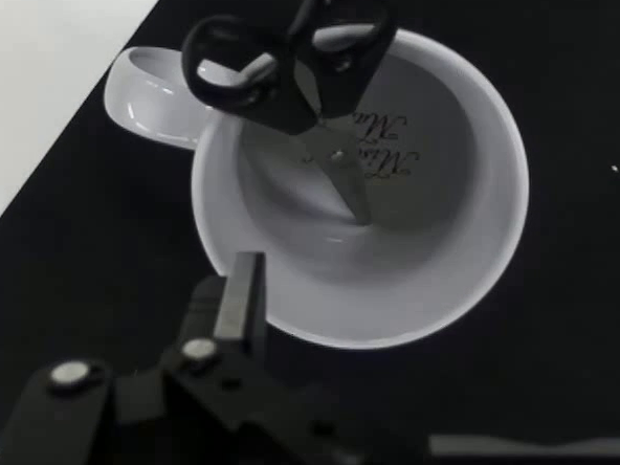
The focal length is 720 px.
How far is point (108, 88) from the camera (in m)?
0.213
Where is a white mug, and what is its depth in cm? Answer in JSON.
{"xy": [371, 284], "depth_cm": 23.6}
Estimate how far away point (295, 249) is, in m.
0.248
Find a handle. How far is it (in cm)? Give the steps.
Pixel: (264, 97)
Endpoints: (235, 114), (272, 35)
Size in the image = √((272 - 235)² + (114 - 35)²) = 87 px
Actual size ≈ 2.1 cm
Distance = focal length · actual size / size in the image = 720 · 2.1 / 87 = 17.4 cm
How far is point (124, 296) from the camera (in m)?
0.307
